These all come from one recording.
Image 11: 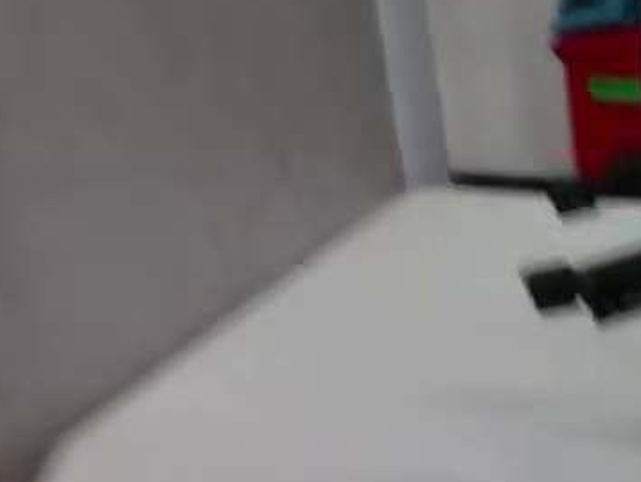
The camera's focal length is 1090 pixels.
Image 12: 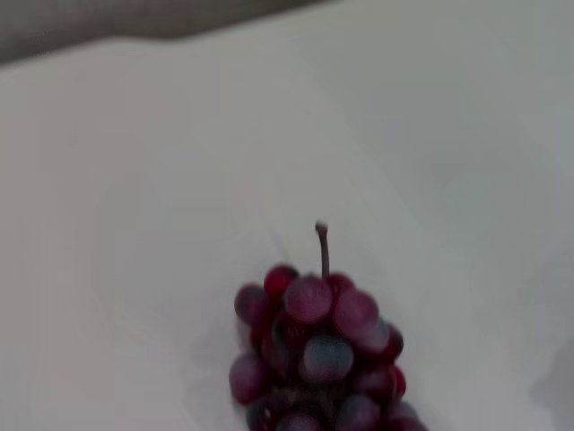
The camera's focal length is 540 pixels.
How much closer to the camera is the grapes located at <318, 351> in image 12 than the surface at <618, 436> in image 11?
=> 33.5 cm
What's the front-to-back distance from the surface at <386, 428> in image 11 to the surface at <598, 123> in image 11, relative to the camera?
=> 140.7 cm
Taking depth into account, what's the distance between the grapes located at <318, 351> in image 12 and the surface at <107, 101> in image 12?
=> 23.0 cm
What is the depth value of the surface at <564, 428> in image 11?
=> 55.0 cm
